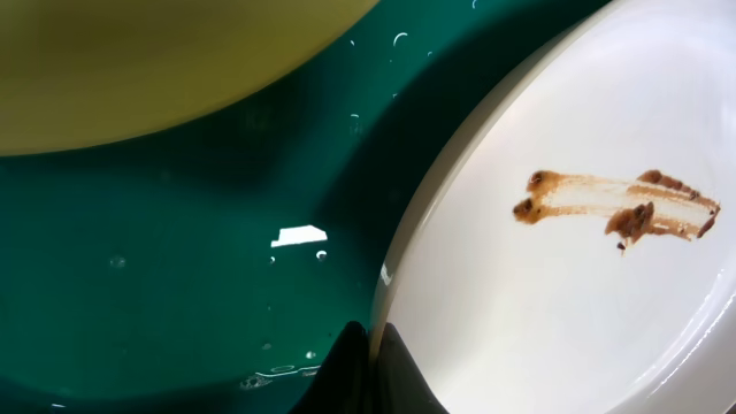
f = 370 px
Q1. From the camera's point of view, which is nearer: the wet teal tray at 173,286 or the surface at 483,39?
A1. the surface at 483,39

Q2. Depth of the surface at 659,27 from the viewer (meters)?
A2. 0.098 m

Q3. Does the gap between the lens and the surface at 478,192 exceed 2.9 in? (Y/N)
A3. Y

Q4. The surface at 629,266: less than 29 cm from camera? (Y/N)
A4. Y

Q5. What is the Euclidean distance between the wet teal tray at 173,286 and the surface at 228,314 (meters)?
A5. 0.020 m

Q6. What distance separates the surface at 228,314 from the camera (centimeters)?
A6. 12.4 cm

